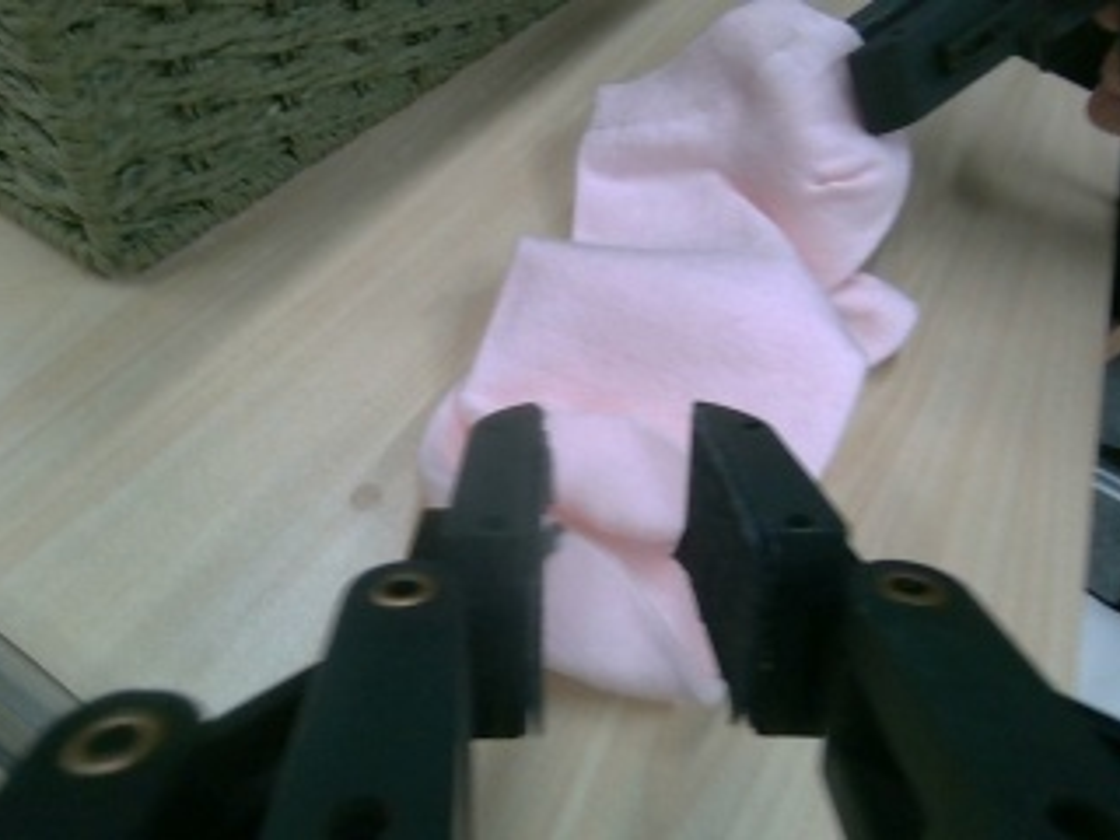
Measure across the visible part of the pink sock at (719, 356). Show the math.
Real span ≈ 8.2 cm
Endpoints: (515, 251), (848, 423)
Apparent span = √((848 − 515)² + (423 − 251)²) = 375 px
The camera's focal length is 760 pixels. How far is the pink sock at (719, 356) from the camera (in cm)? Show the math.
Distance = focal length × real span / apparent span = 760 × 8.2 / 375 = 16.6 cm
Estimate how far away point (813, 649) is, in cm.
7.5
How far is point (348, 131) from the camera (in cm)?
21.5
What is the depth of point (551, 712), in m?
0.140
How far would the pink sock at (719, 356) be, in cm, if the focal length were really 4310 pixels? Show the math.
Distance = focal length × real span / apparent span = 4310 × 8.2 / 375 = 94.2 cm
